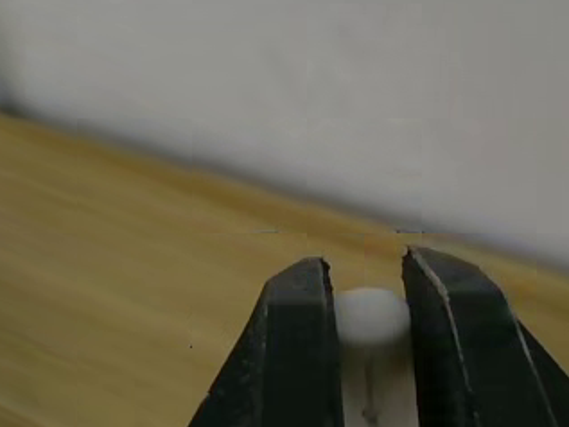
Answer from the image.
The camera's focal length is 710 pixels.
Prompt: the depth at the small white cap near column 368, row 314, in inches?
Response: 3.5

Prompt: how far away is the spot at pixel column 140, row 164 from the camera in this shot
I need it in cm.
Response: 26.5

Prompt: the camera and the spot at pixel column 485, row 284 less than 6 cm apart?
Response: no

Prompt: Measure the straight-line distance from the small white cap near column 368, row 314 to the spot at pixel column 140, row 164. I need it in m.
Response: 0.189

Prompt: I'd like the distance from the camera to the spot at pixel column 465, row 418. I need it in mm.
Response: 66

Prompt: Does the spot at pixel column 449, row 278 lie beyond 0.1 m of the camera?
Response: no

